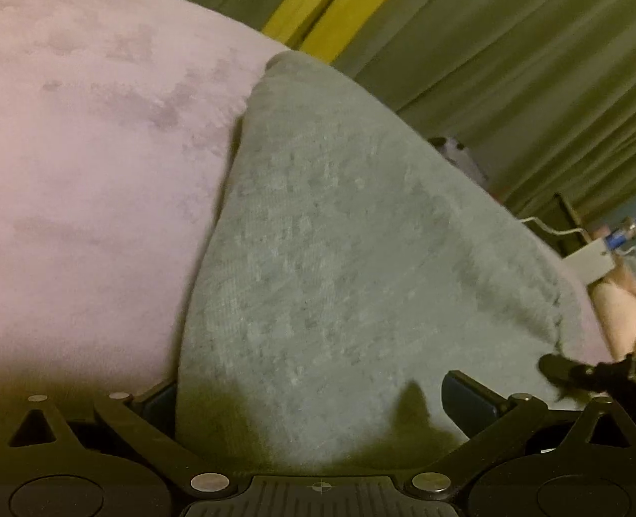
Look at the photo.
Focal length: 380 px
What depth would a depth sensor at the camera report for the yellow strip located at (319, 10)? A rough figure will do. Answer: 86 cm.
Which would the camera see as farther away: the spot at pixel (88, 129) or the spot at pixel (375, 425)? Answer: The spot at pixel (88, 129).
The spot at pixel (242, 214) — depth? A rough figure will do. Answer: 15 cm.
Which object has the greater depth, the spot at pixel (98, 192) or the spot at pixel (541, 193)? Answer: The spot at pixel (541, 193).
Depth estimate for the spot at pixel (237, 343), please. A rough figure will do. Answer: 12 cm.
Determine the distance from the yellow strip located at (319, 10) to the spot at pixel (242, 214). A rough figure will do. Answer: 98 cm.
How far from the camera would you say the spot at pixel (160, 120) is? A rough figure will do. Answer: 20 cm.
Based on this photo, what's the distance between the spot at pixel (541, 193) and the spot at pixel (98, 192)? A rough figure will do. Answer: 163 cm.
